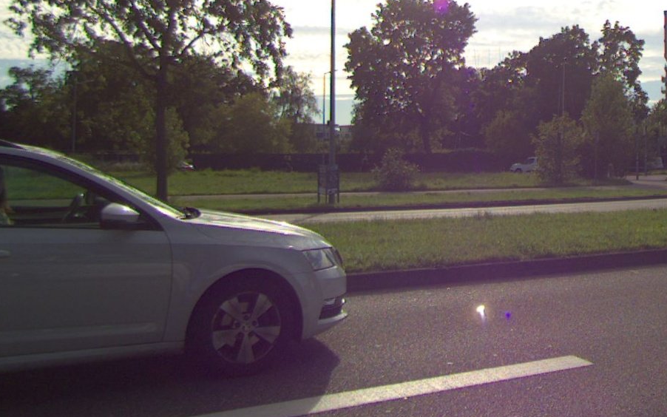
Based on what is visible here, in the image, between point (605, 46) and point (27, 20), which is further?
point (605, 46)

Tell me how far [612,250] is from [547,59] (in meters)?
70.3

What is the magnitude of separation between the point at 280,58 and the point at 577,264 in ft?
50.5

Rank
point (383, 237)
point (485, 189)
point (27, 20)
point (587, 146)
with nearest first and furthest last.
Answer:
point (383, 237) < point (27, 20) < point (485, 189) < point (587, 146)

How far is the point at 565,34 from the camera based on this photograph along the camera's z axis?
74694 millimetres

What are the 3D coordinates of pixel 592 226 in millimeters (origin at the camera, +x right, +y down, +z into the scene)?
(3677, 280, 9996)

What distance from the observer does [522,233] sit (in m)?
9.37

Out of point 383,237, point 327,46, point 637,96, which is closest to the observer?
point 383,237

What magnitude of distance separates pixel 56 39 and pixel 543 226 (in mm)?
16757

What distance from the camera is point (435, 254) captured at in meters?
8.13

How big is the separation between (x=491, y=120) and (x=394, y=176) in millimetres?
47221

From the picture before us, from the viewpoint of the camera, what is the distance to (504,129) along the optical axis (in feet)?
242

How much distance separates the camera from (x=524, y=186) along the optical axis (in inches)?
1133

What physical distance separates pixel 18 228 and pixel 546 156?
34.1 m

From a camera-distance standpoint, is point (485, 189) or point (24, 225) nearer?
point (24, 225)

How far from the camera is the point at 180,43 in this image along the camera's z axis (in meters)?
22.0

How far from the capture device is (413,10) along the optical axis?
78108 millimetres

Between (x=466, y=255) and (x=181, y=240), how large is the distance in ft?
13.9

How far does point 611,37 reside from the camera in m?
71.6

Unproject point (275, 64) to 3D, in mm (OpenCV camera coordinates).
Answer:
(-1696, -4156, 22341)

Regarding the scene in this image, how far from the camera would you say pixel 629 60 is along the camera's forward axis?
7101 centimetres

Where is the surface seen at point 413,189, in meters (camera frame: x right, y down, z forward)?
(3.12, -0.68, 28.07)

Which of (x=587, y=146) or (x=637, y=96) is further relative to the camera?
(x=637, y=96)
